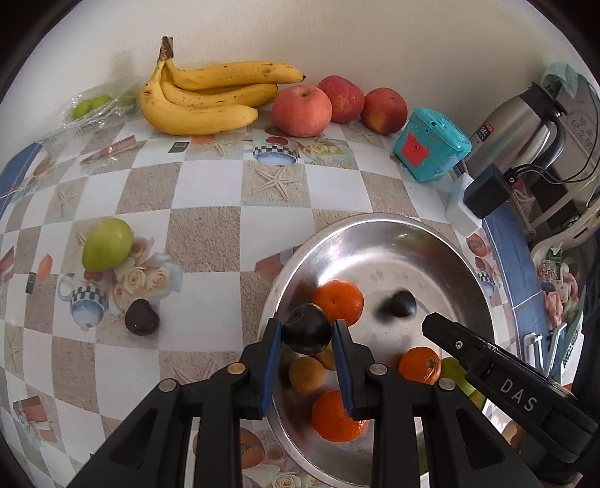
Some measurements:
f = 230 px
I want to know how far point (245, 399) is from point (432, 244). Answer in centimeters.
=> 21.1 cm
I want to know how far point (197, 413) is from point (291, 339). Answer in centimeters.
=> 6.4 cm
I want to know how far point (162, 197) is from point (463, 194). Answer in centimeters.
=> 37.0 cm
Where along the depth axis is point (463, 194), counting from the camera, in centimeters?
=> 25.8 cm
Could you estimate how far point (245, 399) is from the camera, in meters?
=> 0.069 m
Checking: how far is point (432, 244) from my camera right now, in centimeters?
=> 20.3 cm
